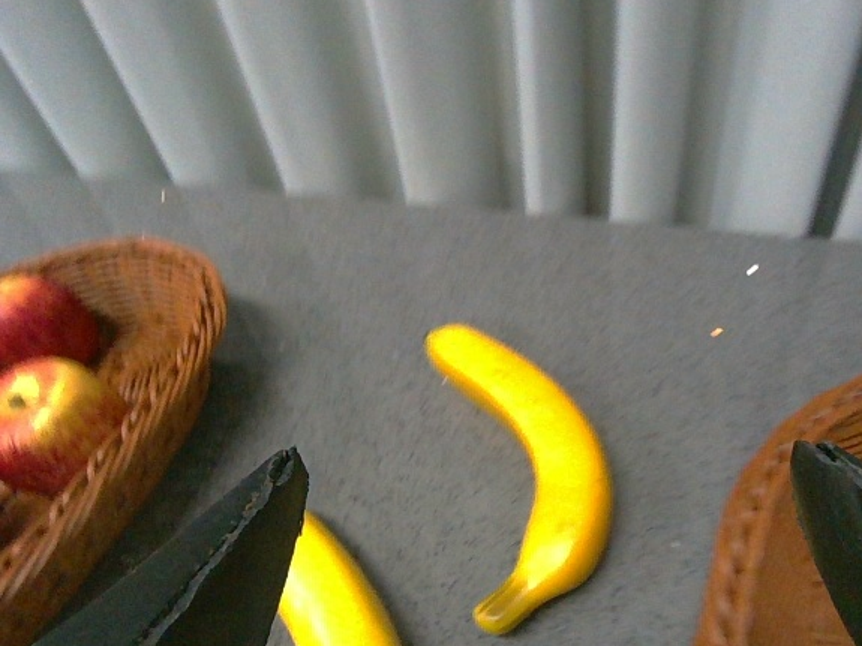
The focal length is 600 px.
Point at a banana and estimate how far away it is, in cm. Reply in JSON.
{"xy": [335, 616], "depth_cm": 25.1}
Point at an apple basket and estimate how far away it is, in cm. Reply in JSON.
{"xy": [155, 293], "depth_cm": 45.0}
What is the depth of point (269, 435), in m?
0.391
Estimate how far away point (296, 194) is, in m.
0.622
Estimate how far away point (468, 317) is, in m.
0.463
